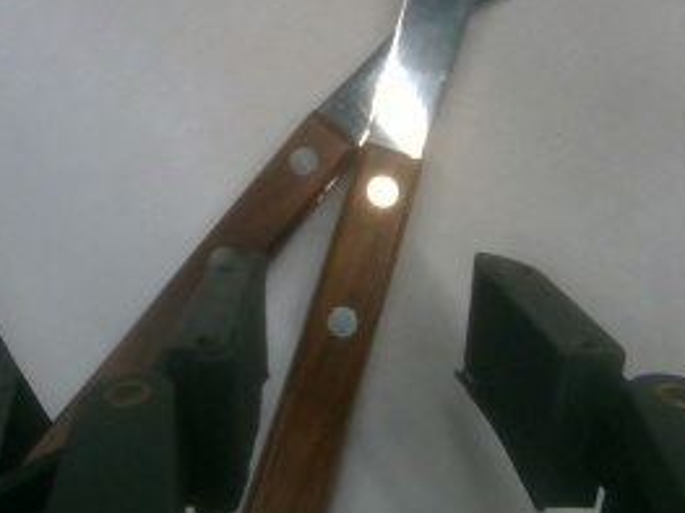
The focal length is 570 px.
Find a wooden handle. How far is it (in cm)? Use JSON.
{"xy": [293, 480], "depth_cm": 11.3}
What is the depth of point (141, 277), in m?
0.13
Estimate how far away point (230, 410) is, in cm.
7.2
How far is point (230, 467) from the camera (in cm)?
7.4
